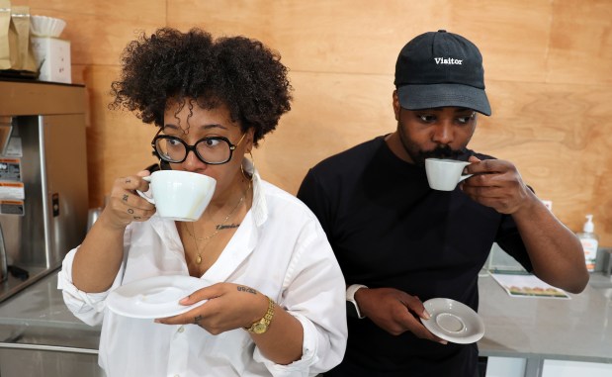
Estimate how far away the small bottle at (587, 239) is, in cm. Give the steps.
Edge pixels: (584, 222), (594, 270)
Actual size ≈ 21.5 cm
Size in pixels = √((594 − 584)² + (270 − 222)²) = 49 px
Focal length ≈ 430 px
Distance = focal length × actual size ÷ size in pixels = 430 × 21.5 ÷ 49 = 188.7 cm
